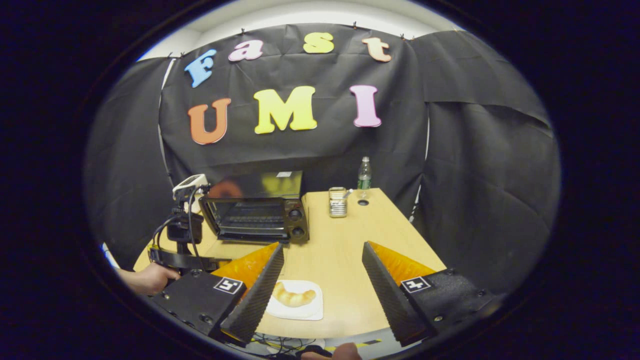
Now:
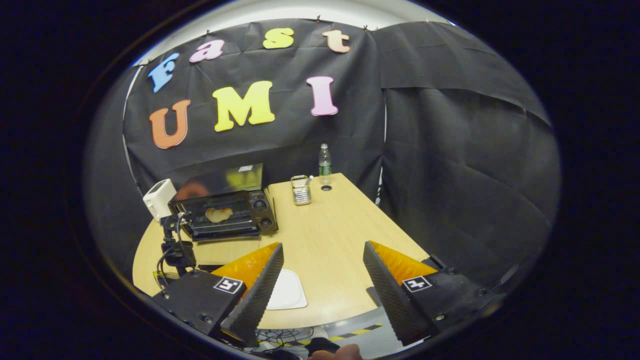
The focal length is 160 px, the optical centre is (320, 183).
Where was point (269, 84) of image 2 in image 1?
[312, 89]
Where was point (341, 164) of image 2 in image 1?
[381, 179]
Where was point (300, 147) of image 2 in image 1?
[341, 158]
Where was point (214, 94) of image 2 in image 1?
[255, 95]
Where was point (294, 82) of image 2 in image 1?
[337, 90]
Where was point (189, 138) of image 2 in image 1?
[228, 137]
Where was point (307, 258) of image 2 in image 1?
[334, 273]
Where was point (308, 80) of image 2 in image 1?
[351, 88]
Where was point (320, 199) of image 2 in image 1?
[356, 214]
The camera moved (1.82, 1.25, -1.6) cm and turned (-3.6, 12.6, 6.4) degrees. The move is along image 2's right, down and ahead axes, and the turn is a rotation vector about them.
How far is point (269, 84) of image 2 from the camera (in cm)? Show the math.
Match in image 1: (312, 89)
Lens distortion: too large to triangulate
Depth ≈ 72.3 cm
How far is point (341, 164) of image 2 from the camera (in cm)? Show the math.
Match in image 1: (381, 179)
Lens distortion: small
Without the rotation = (381, 179) rotated by (3.6, -12.6, -6.4) degrees = (342, 165)
Disparity in x = 342 − 341 = 1 px, too small to triangulate
Depth ≈ 106.1 cm
